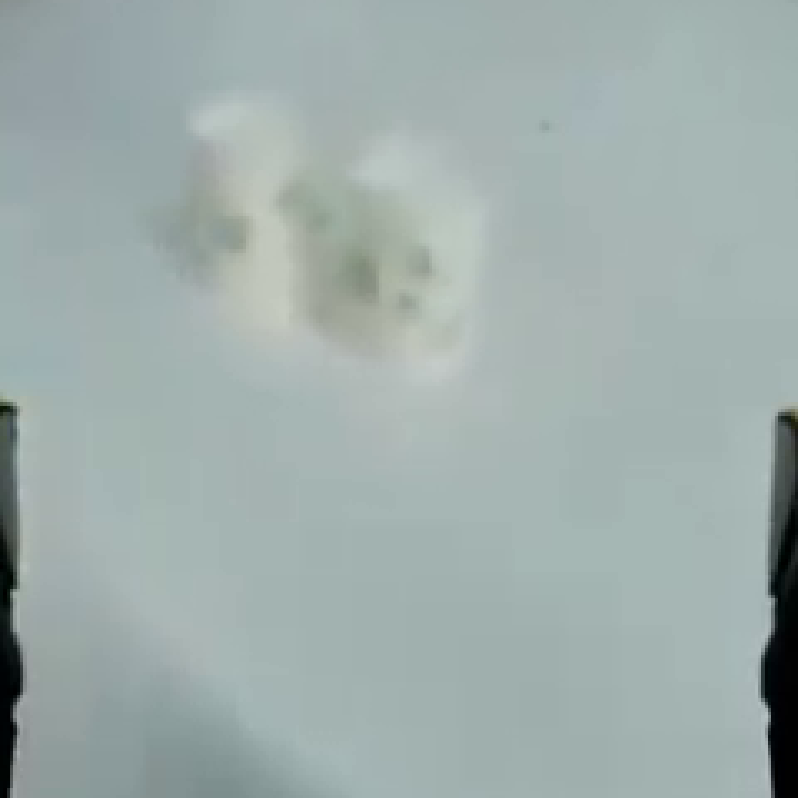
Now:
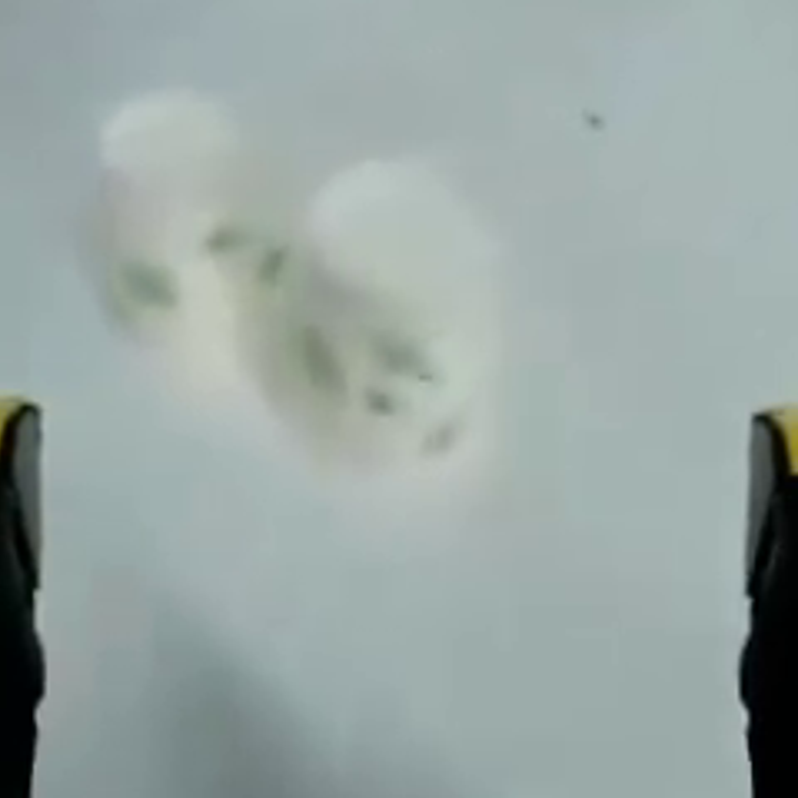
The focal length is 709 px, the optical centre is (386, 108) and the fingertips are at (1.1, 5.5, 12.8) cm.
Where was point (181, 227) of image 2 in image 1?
[259, 184]
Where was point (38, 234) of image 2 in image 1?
[107, 211]
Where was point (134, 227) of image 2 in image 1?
[223, 182]
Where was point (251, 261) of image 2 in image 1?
[306, 213]
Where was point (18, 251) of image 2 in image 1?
[92, 225]
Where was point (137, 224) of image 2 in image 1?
[226, 180]
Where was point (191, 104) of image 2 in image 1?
[239, 104]
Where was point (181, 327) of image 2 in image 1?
[247, 271]
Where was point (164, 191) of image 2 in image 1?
[249, 154]
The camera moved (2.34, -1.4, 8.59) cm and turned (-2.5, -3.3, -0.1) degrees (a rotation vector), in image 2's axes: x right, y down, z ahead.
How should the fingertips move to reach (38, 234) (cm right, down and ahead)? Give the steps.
Same point in image 1: (107, 211)
Lens distortion: too large to triangulate
Estimated depth ≈ 27.3 cm
Right of the camera ≈ -14.9 cm
Down from the camera ≈ 5.4 cm
Offset = (right, down, depth) - fingertips = (-14.9, 5.4, 27.3) - (1.1, 5.5, 12.8) = (-16.0, -0.1, 14.5) cm
Would closing now pinch that exact spot? no
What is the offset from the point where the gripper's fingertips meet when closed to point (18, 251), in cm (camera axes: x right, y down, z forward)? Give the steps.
Same point in image 1: (92, 225)
Lens distortion: too large to triangulate
Estimated depth ≈ 26.3 cm
Right of the camera ≈ -15.4 cm
Down from the camera ≈ 6.0 cm
Offset = (right, down, depth) - fingertips = (-15.4, 6.0, 26.3) - (1.1, 5.5, 12.8) = (-16.5, 0.5, 13.5) cm
Would closing now pinch that exact spot? no
